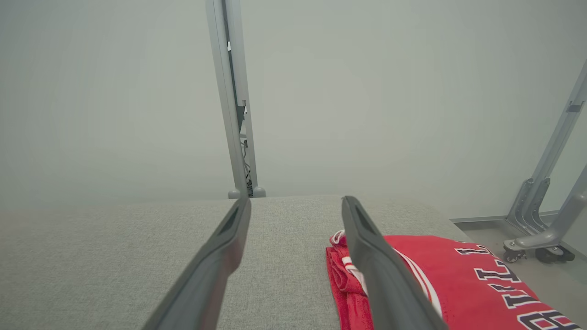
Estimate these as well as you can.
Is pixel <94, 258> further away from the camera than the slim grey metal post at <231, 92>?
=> No
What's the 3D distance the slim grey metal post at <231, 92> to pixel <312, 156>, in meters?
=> About 0.286 meters.
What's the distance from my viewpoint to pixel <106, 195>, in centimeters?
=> Depth: 69.2 centimeters.
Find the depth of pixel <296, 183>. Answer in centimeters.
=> It's roughly 72.3 centimeters from the lens.
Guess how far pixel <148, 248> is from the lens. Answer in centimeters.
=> 29.1 centimeters or so.
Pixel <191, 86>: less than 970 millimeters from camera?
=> Yes
